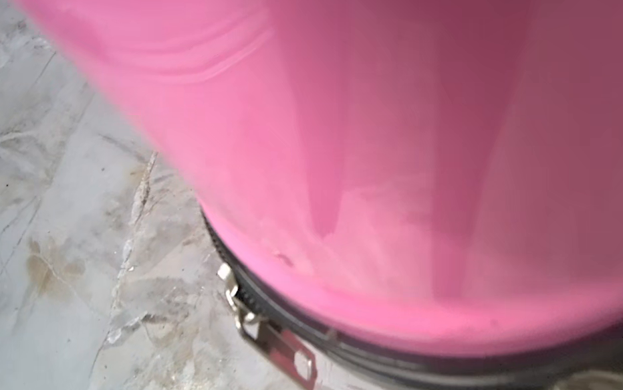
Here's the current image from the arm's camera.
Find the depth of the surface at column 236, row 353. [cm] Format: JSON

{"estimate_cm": 22.3}

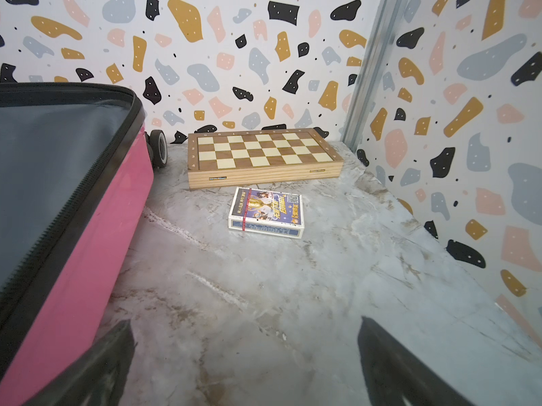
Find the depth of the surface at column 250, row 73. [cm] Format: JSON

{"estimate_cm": 42.3}

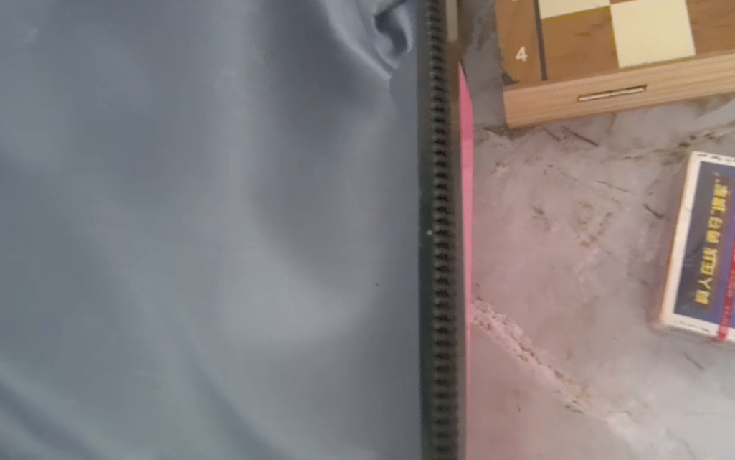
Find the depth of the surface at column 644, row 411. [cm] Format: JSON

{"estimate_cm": 15.8}

